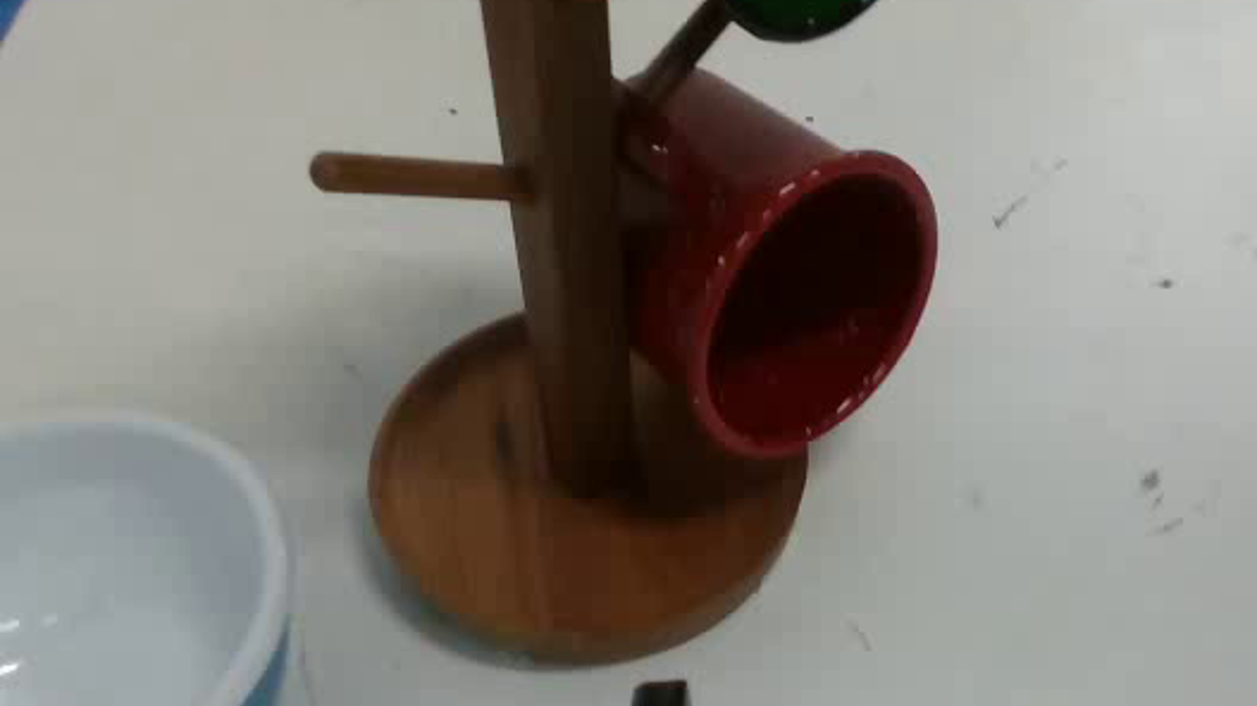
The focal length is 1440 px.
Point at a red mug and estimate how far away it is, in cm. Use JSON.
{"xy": [781, 273], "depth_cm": 49.3}
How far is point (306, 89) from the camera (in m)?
0.64
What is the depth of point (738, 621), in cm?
46.9
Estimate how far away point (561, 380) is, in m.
0.44
